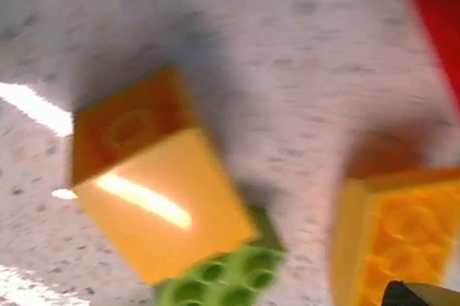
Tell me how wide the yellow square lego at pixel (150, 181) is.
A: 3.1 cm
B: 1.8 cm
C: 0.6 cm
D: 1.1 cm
A
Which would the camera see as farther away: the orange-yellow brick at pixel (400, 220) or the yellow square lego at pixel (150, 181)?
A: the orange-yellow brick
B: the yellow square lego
A
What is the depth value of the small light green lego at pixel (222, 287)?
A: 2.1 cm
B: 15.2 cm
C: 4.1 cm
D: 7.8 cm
B
